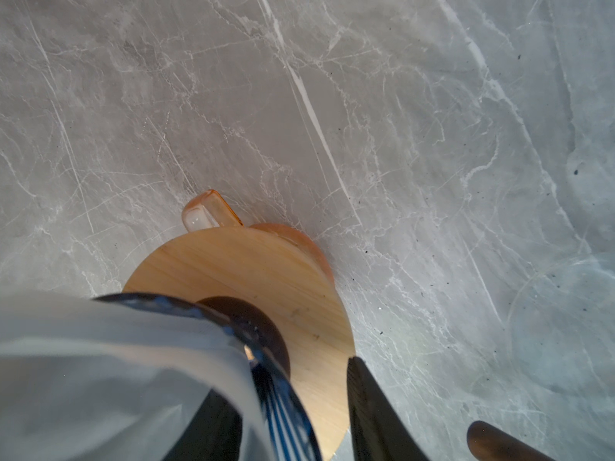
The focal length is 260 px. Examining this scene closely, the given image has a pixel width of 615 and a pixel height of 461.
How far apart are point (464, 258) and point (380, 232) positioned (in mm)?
66

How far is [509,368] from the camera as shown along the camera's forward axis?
0.676 ft

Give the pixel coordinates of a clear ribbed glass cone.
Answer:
[587, 327]

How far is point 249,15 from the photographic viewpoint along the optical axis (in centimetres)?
20.5

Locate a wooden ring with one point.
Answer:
[260,272]

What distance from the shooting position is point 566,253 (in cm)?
19.7

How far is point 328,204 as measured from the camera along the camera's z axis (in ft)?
0.688

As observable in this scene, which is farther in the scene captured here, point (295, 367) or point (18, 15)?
point (18, 15)

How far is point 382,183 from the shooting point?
0.673 feet

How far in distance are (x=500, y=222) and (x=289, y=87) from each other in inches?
7.50

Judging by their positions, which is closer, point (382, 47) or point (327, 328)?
point (327, 328)

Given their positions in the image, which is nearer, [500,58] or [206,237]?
[206,237]

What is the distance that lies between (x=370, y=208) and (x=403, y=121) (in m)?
0.067

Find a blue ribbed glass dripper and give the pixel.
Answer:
(283, 422)

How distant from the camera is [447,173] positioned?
0.201 meters

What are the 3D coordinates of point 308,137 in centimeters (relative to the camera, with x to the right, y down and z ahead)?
(0.0, -7.1, 20.8)

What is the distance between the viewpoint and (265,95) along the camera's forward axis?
208 mm

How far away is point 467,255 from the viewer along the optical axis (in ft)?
0.667

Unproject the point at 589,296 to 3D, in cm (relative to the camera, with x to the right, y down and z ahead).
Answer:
(20.7, 4.5, 19.8)

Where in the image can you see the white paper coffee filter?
[79,359]

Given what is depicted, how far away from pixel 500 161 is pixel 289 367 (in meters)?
0.202
